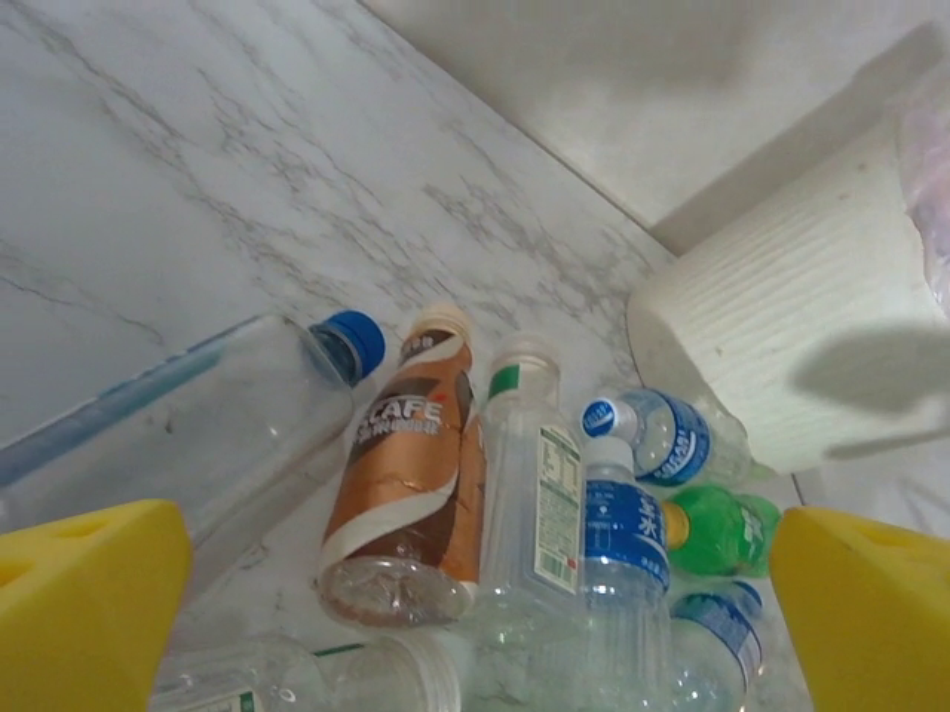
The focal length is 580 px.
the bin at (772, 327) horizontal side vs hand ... Right
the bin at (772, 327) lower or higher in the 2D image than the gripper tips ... Higher
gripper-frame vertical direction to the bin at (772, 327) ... Down
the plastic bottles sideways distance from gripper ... 2.1 centimeters to the right
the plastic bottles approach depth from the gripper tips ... 12.9 centimeters
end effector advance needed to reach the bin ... 32.8 centimeters
